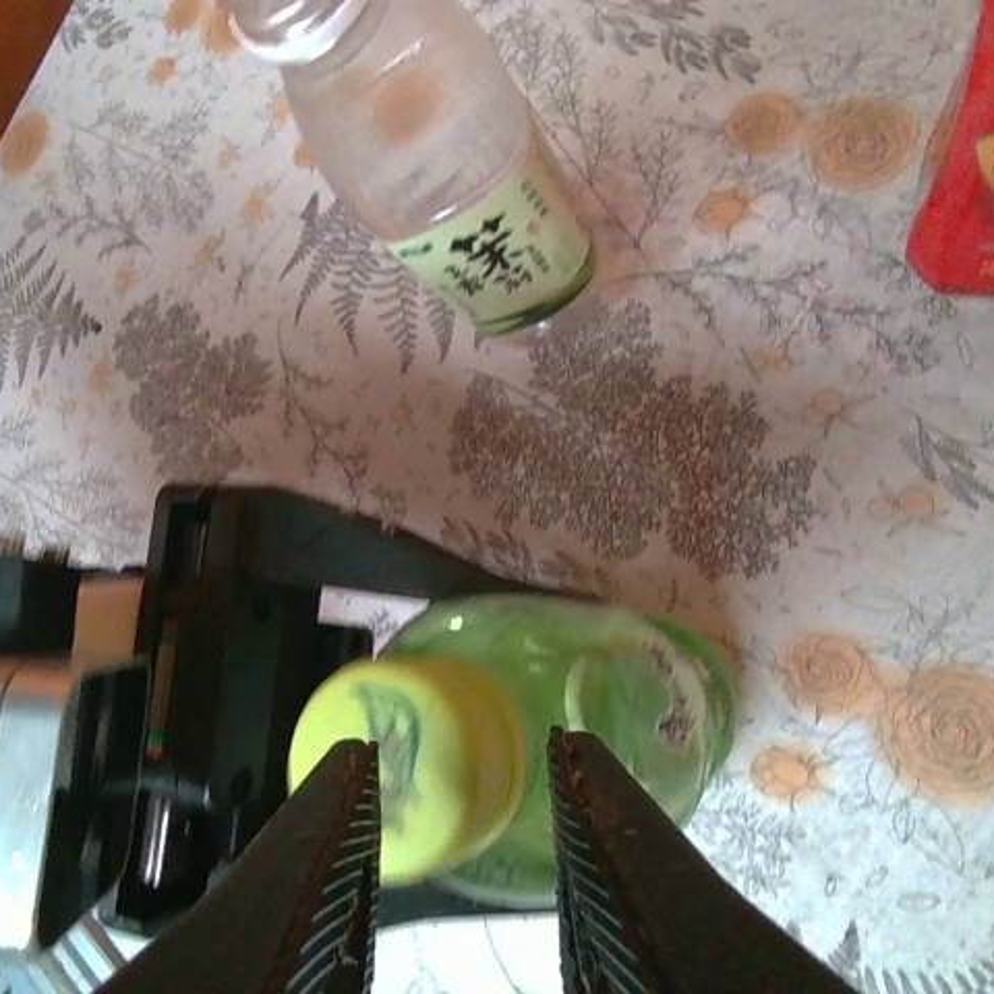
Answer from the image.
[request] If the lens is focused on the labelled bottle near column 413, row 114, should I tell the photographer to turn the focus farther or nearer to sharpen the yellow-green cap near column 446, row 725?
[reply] Nearer.
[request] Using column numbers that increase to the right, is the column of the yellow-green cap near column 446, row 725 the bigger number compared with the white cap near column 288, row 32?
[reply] Yes.
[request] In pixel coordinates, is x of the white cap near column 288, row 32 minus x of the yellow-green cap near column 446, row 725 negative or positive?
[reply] Negative.
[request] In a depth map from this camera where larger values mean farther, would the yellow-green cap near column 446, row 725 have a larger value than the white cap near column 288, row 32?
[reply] No.
